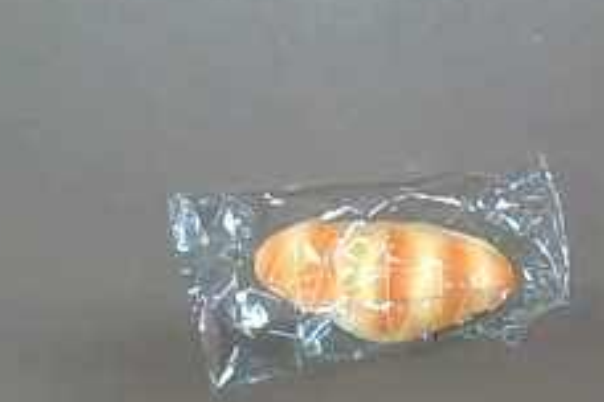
<question>What is the longest dimension of the wrapped bread roll? Report lengths in inches. Format: JSON</question>
<answer>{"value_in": 5.2}</answer>
<question>Planning a pinch grasp on the wrapped bread roll: how wide is it? Report lengths in inches. Format: JSON</question>
<answer>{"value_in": 2.4}</answer>
<question>What's the camera depth reading for the wrapped bread roll? Report lengths in inches. Format: JSON</question>
<answer>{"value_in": 19.9}</answer>
